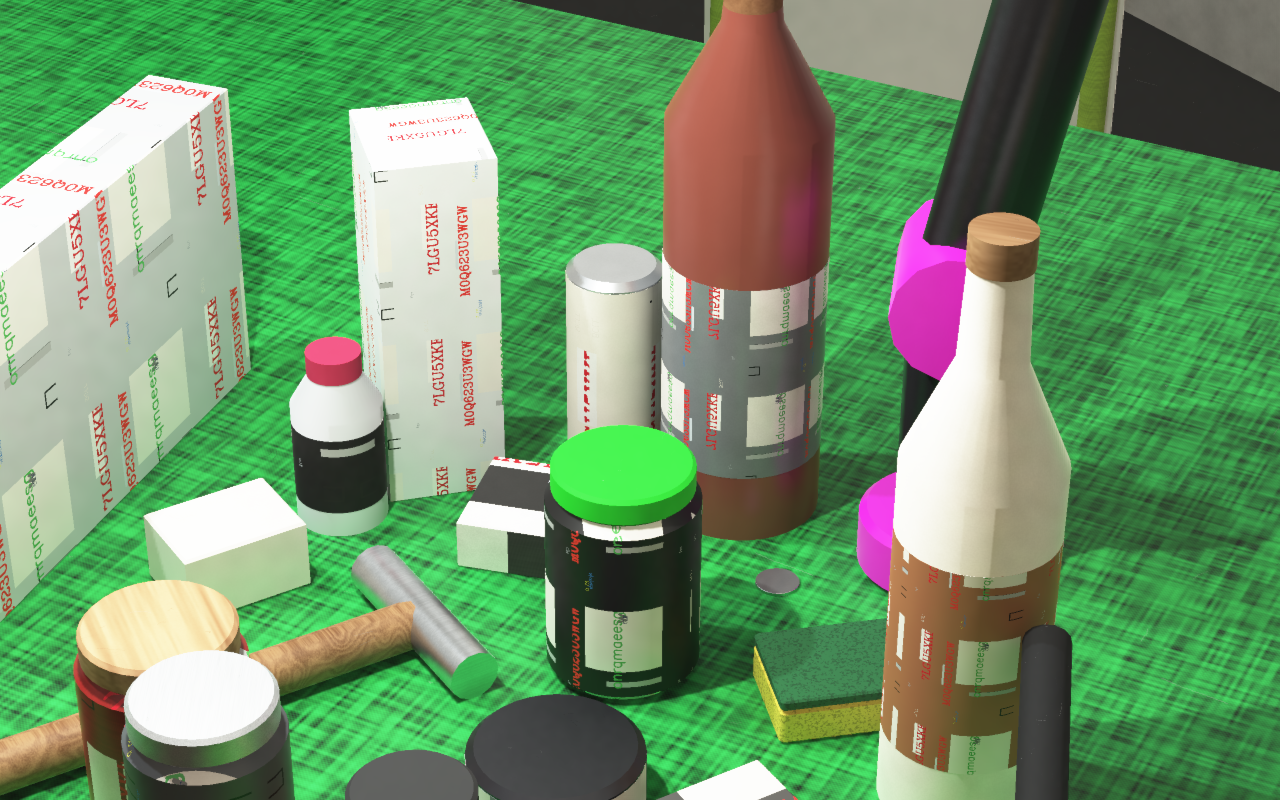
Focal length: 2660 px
the box seen at (430, 291) distance from lens = 1.41 m
the jar seen at (206, 731) distance from lens = 1.07 m
the can seen at (613, 338) distance from lens = 1.43 m
point (461, 408) distance from lens = 1.45 m
